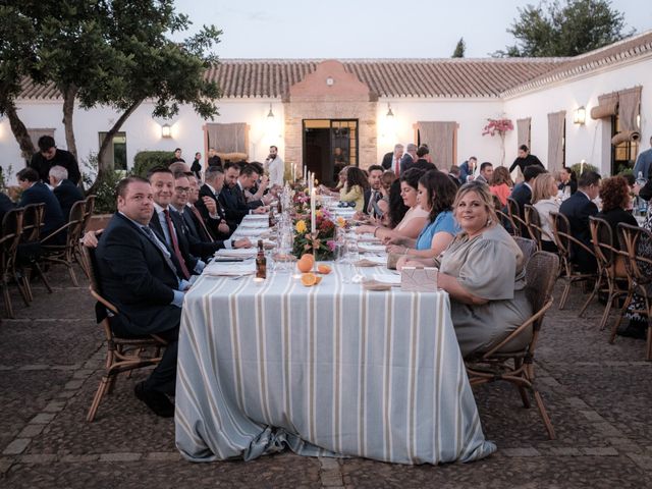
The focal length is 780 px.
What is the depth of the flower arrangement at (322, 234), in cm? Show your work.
Endpoints: (317, 209), (317, 260)
Real span: about 28.1 cm
Span in pixels = 260 - 209 = 51 px
Distance from the camera = focal length * real span / span in pixels = 780 * 28.1 / 51 = 429.8 cm
